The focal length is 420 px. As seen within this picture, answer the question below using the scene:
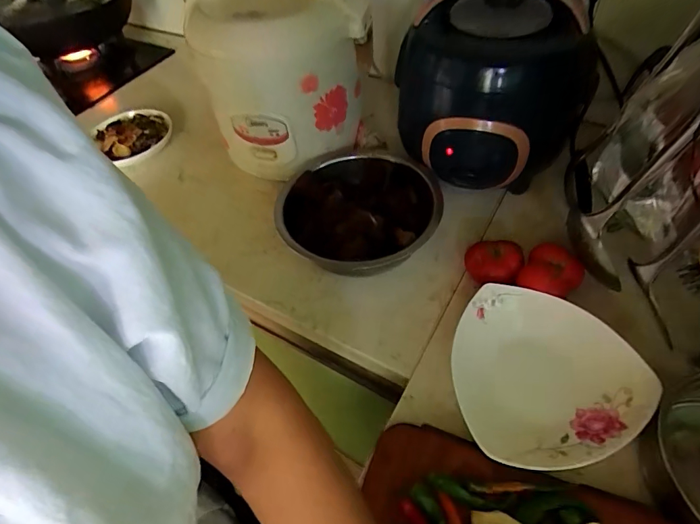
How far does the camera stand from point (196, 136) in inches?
43.52

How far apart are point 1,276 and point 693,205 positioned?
48.4cm

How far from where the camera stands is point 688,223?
0.381m

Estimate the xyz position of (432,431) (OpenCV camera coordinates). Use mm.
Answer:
(83, 171, 419)

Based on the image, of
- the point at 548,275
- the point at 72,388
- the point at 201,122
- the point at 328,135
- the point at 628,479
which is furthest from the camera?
the point at 201,122

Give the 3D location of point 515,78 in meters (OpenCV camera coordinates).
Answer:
(0.211, -0.233, 0.528)

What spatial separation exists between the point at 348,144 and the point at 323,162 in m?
0.050

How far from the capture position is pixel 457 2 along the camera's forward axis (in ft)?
1.838

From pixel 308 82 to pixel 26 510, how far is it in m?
0.520

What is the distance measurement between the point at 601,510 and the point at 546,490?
0.145ft

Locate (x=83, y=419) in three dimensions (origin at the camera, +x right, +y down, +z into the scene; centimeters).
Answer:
(-10.3, 6.1, 16.1)

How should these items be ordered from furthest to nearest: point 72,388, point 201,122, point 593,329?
point 201,122 → point 593,329 → point 72,388

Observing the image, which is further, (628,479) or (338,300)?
(338,300)

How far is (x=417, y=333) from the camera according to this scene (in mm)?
512

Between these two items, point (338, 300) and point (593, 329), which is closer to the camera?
point (593, 329)

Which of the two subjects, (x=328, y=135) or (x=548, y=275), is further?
(x=328, y=135)

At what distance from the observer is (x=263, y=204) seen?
0.705 meters

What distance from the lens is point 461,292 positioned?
1.803 feet

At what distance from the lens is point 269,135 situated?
0.590 m

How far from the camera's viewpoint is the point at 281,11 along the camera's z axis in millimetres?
550

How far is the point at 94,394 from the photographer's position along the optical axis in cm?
16.2

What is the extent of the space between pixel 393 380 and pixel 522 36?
442 millimetres

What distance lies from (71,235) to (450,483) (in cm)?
35.8
